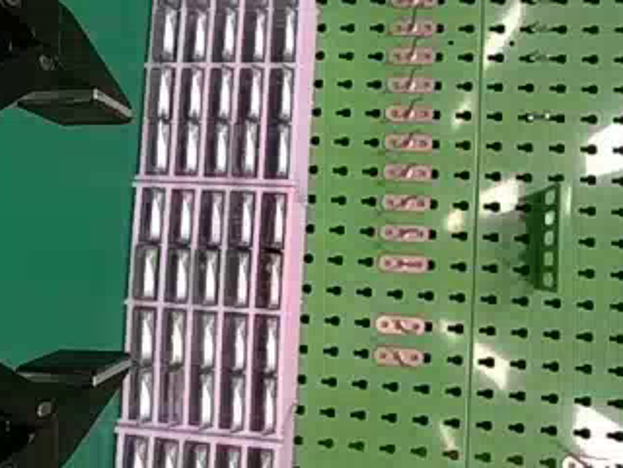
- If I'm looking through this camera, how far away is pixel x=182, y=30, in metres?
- 0.585 m.
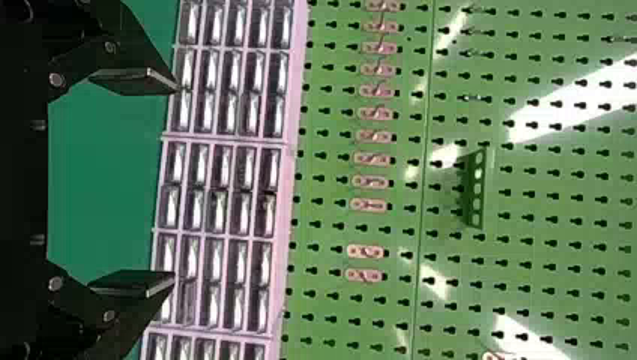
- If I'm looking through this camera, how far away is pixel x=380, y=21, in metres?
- 0.718 m.
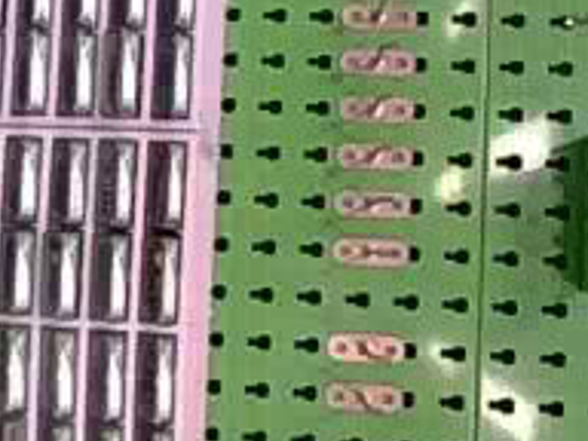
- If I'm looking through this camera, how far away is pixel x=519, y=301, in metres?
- 0.694 m.
